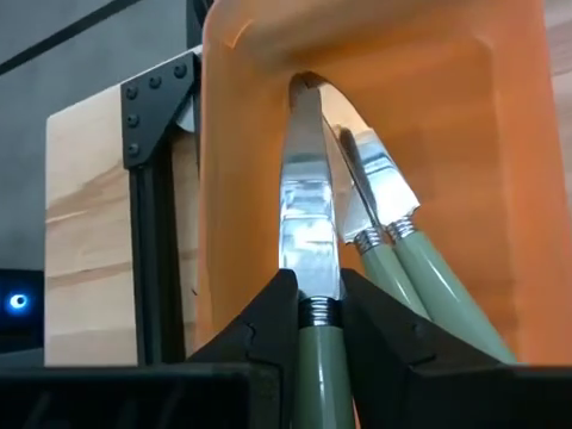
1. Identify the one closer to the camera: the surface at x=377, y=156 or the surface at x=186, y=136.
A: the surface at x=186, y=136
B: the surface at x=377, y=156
B
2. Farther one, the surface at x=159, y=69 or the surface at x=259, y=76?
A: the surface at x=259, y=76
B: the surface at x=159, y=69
B
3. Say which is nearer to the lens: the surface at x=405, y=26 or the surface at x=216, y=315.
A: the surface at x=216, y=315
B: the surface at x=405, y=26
A
